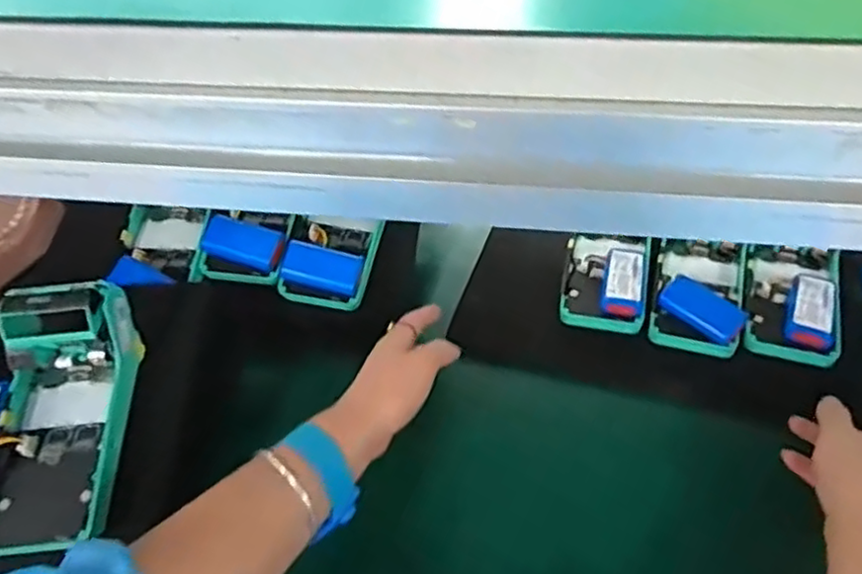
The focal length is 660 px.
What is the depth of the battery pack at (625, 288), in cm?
59.9
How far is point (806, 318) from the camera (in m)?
0.553
